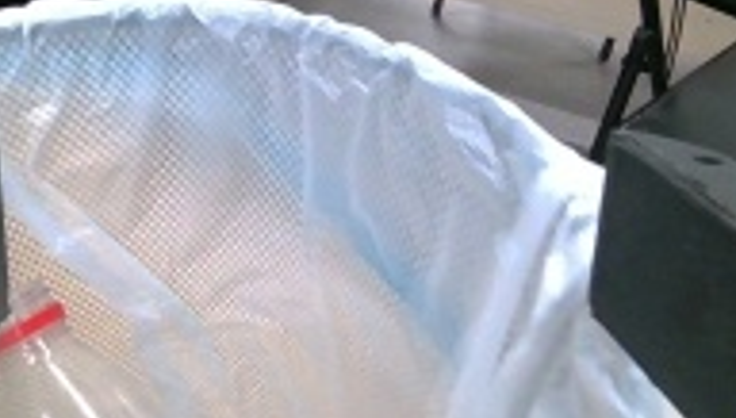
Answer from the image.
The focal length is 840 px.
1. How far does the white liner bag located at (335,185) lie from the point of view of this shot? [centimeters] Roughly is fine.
27
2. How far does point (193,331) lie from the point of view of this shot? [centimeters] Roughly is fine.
33
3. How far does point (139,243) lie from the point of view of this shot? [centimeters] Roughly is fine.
30
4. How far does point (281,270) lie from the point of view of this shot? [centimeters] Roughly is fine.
31
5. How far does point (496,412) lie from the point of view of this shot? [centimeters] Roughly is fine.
21
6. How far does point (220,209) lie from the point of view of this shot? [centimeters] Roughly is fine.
30
